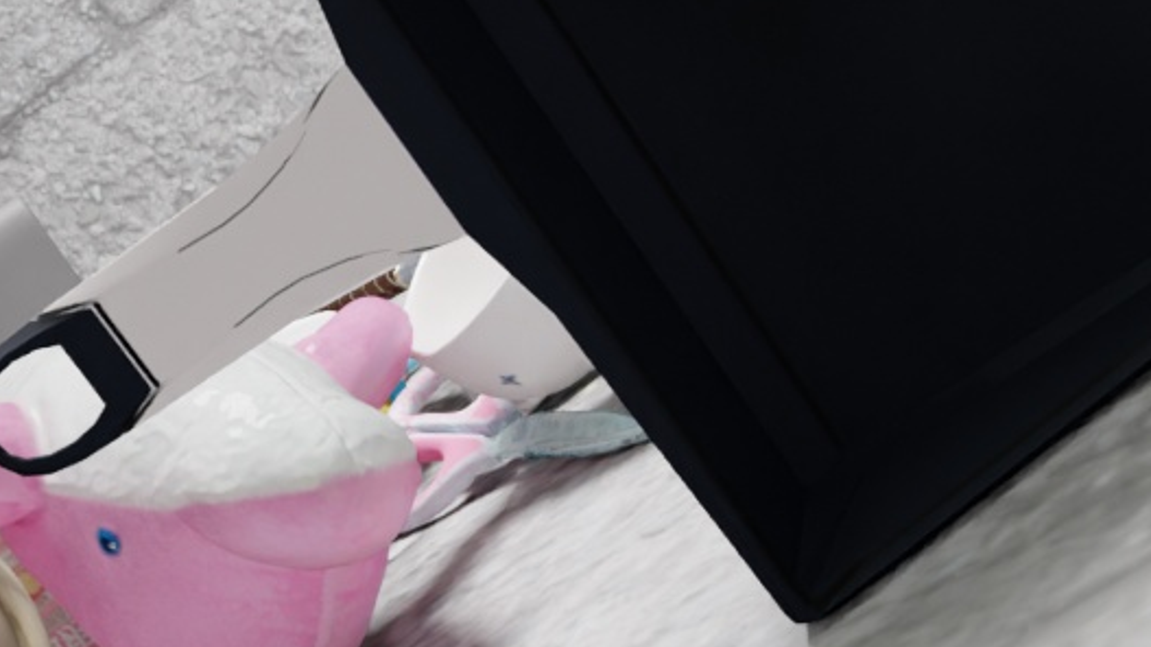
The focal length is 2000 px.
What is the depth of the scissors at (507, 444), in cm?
65.4
